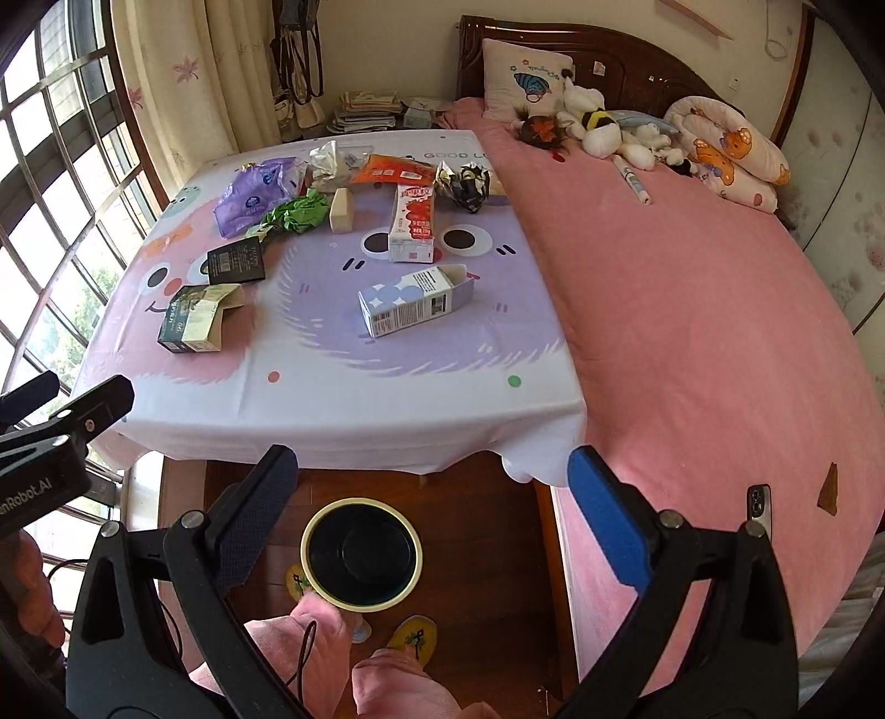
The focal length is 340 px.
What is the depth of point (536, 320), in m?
0.370
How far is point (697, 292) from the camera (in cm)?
62.7
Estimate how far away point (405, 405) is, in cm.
31.2
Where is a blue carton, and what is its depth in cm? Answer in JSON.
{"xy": [414, 307], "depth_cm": 33.3}
